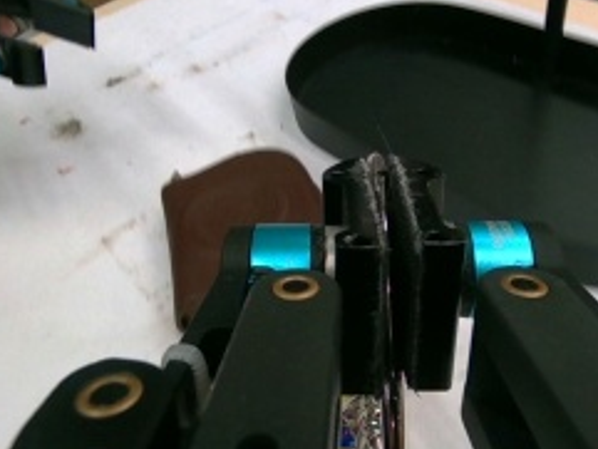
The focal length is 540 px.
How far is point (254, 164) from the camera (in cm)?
31.1
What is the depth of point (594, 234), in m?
0.27
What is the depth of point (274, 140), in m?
0.37
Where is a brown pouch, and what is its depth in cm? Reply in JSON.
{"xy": [256, 189], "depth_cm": 29.5}
